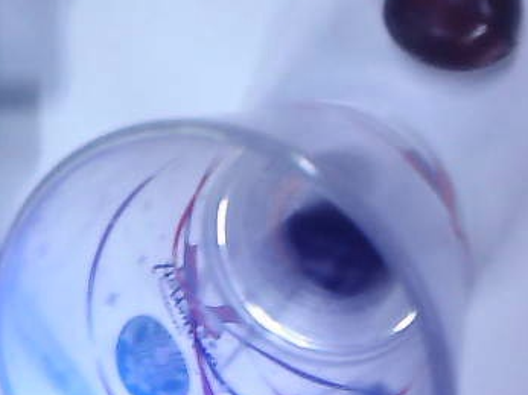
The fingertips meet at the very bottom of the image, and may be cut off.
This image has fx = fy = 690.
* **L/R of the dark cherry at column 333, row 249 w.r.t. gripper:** right
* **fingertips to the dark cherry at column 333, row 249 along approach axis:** 8.0 centimetres
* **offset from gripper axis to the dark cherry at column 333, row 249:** 4.3 centimetres right, 4.6 centimetres down
